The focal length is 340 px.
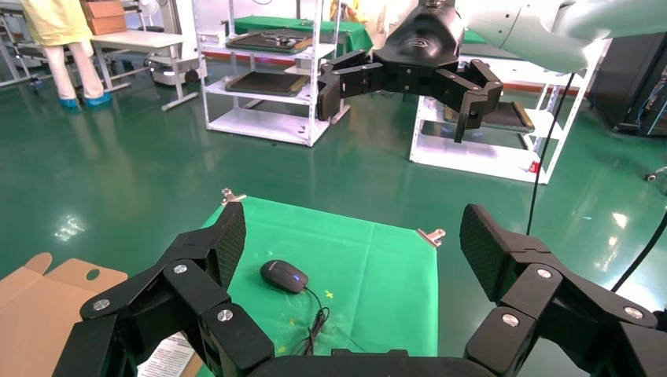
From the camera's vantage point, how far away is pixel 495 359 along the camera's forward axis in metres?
0.074

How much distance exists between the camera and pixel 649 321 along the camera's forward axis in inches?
3.47

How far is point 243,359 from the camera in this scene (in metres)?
0.074

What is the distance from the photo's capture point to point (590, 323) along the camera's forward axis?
9.4 centimetres

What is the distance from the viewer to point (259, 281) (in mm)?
625

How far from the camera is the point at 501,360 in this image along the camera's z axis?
0.073 m

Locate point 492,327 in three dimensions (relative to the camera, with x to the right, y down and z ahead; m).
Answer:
(0.038, 0.033, 0.082)

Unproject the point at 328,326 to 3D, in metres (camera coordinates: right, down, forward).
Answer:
(-0.010, 0.218, 0.556)

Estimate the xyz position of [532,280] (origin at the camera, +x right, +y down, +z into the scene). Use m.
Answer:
(0.059, 0.026, 0.101)

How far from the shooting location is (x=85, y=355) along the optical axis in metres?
0.075

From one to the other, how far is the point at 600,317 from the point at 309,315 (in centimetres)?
52.1

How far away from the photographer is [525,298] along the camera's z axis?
0.093 meters

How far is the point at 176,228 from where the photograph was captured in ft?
5.889
